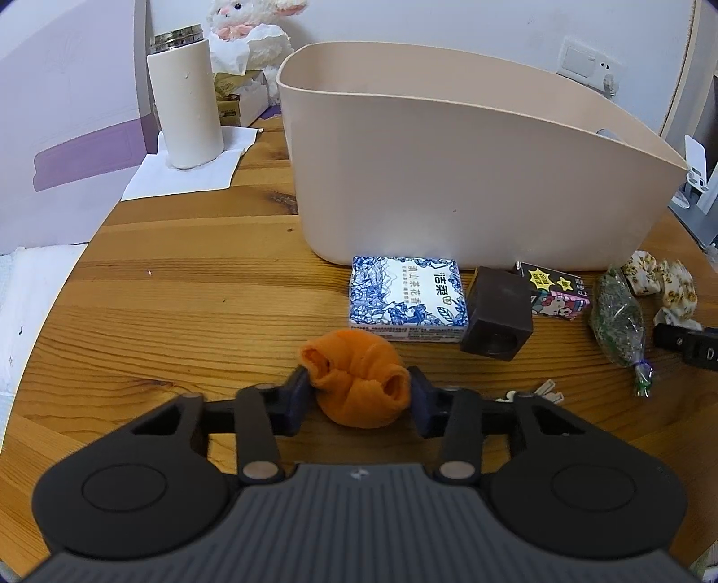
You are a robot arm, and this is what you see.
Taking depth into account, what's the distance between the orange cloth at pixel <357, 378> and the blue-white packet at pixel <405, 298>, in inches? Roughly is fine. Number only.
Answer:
2
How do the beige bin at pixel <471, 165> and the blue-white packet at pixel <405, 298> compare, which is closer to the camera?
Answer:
beige bin
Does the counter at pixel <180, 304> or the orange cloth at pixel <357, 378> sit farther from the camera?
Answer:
counter
